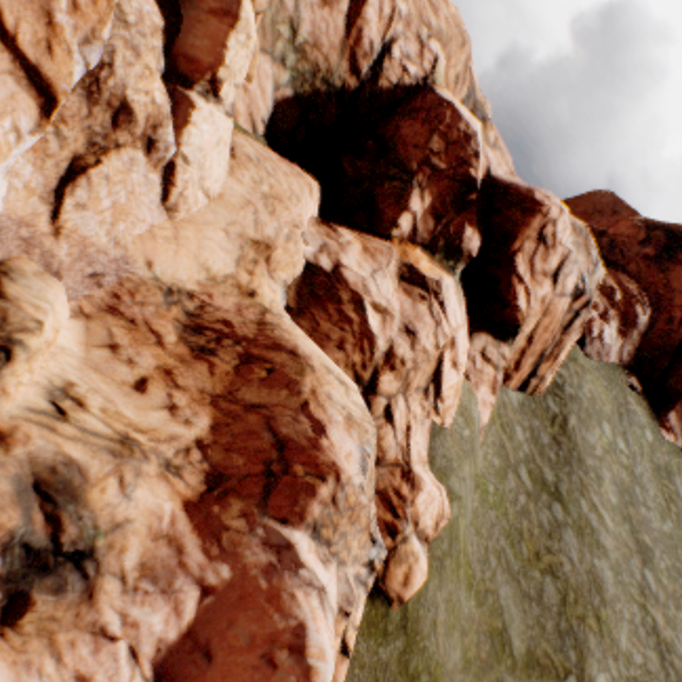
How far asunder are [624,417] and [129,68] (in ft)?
99.0

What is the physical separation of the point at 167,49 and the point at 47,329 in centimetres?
542

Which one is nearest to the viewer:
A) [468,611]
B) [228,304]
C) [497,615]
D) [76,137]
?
[76,137]

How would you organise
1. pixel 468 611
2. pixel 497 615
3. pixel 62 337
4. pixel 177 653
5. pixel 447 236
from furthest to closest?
1. pixel 447 236
2. pixel 497 615
3. pixel 468 611
4. pixel 62 337
5. pixel 177 653

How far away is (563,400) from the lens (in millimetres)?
27912

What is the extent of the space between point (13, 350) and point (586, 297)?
68.6 ft

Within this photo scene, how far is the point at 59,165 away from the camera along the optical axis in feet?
32.5

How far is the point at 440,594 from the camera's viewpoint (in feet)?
50.5

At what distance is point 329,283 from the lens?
1506cm

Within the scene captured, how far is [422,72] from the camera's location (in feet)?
71.0

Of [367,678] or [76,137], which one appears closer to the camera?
[76,137]

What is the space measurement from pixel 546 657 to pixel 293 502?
1344 cm

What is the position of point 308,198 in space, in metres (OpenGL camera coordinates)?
(-0.78, 3.44, -17.10)

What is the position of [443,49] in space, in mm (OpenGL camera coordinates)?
(3460, 9627, -23429)

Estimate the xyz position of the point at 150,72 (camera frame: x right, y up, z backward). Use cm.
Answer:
(-289, 404, -1081)

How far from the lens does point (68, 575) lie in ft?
24.6

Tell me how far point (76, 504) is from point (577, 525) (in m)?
20.3

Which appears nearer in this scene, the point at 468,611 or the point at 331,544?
the point at 331,544

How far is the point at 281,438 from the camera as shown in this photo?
979cm

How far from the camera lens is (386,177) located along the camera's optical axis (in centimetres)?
1959

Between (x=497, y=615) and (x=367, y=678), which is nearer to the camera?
(x=367, y=678)

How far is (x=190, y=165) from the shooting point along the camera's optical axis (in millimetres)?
11949

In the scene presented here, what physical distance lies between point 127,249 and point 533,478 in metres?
16.9
